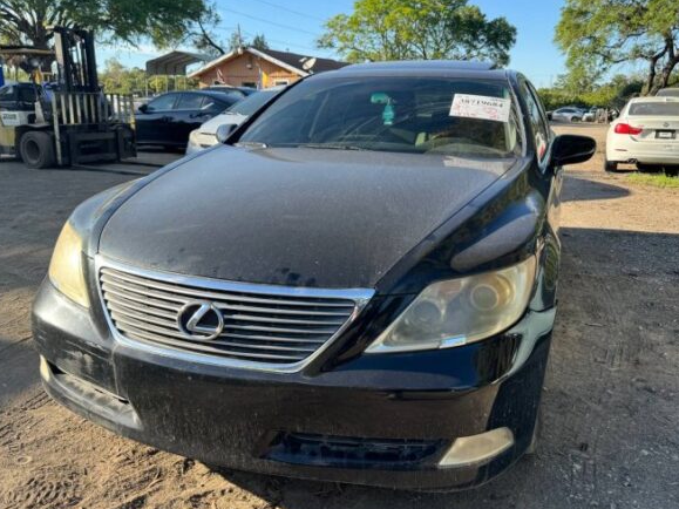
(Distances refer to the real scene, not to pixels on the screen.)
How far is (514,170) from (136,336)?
1.71 meters

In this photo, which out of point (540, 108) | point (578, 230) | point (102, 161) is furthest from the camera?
point (102, 161)

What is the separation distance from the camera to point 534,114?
3.60 m

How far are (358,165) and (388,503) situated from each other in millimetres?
1413

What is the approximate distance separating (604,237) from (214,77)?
121ft

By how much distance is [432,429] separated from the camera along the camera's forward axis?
1786 mm

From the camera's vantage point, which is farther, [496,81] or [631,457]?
[496,81]

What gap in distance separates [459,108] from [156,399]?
86.5 inches

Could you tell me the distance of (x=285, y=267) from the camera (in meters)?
1.85

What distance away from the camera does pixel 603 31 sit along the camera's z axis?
2503 centimetres

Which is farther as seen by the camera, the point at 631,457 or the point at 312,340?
the point at 631,457

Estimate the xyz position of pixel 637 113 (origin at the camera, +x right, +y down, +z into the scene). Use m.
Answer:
(5.52, -2.62, 11.39)

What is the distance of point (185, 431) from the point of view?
190 centimetres

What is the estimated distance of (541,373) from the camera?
1985mm

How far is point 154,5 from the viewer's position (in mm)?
29842

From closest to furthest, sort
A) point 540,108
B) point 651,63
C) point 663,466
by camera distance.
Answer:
point 663,466 → point 540,108 → point 651,63

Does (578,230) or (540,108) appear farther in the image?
(578,230)

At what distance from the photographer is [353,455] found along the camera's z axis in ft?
5.96

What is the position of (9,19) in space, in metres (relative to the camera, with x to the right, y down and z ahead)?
(-15.35, -10.95, 28.30)

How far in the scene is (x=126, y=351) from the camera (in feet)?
6.33

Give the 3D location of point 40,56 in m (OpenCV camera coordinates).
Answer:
(-5.65, -3.73, 11.48)

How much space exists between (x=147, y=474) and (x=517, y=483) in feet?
4.63

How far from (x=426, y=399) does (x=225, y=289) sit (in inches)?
26.3
